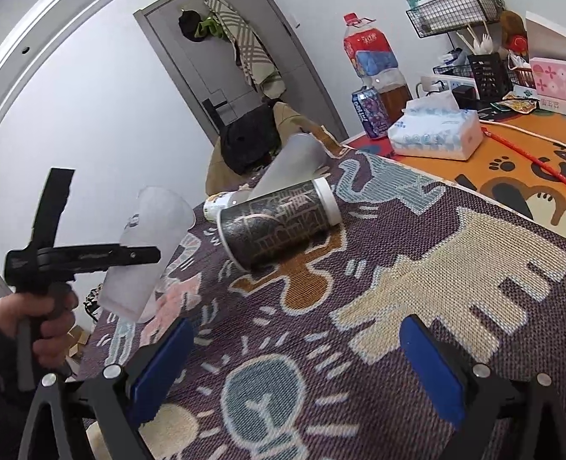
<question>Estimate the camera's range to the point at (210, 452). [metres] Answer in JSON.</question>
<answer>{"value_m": 0.151}</answer>
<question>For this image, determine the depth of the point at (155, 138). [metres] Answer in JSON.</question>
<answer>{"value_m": 1.589}</answer>
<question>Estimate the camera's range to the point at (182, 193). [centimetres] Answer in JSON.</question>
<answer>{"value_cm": 178.4}</answer>
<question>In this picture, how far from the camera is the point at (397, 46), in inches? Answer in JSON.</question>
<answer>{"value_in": 32.1}</answer>
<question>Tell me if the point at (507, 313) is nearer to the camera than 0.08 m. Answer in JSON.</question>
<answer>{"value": false}</answer>
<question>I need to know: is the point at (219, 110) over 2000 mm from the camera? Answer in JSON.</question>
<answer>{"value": false}</answer>
